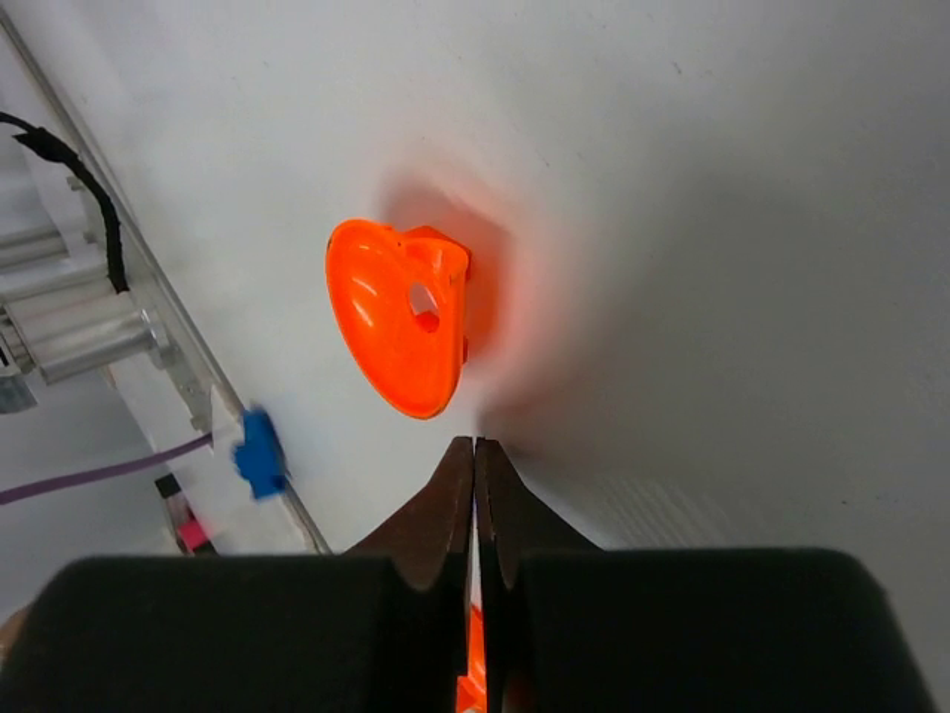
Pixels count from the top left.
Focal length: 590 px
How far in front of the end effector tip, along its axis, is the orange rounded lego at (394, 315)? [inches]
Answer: Roughly 0.6 in
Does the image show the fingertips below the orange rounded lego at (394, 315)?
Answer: Yes
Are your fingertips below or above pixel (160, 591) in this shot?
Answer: Above
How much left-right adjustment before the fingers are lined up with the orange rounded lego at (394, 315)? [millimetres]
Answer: Left 18 mm
